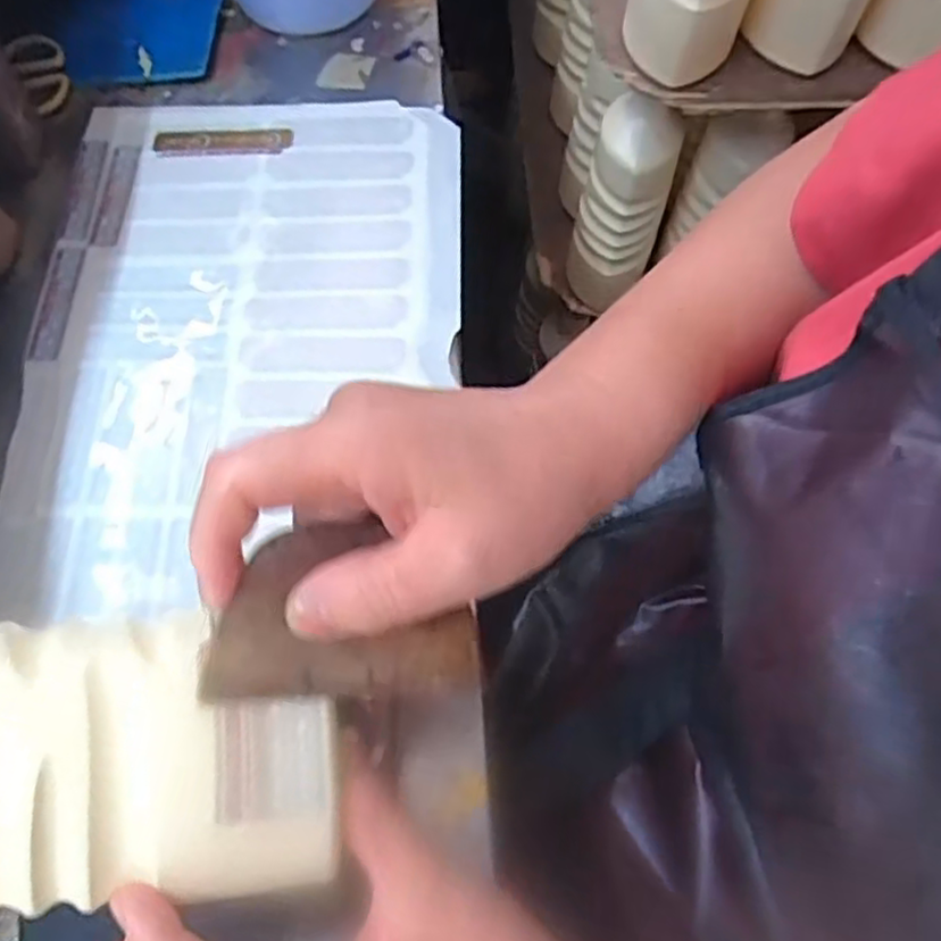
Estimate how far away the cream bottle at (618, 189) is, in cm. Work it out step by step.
Endpoints: (652, 99), (591, 314)
Actual size ≈ 20.1 cm
Size in the image = √((652 - 591)² + (314 - 99)²) = 223 px
Focal length ≈ 770 px
Distance = focal length × actual size / size in the image = 770 × 20.1 / 223 = 69.4 cm
